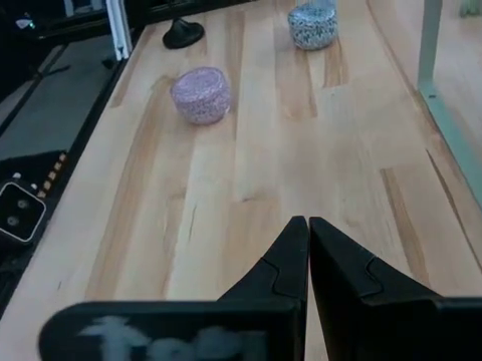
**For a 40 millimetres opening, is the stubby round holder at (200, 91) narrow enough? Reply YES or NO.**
NO

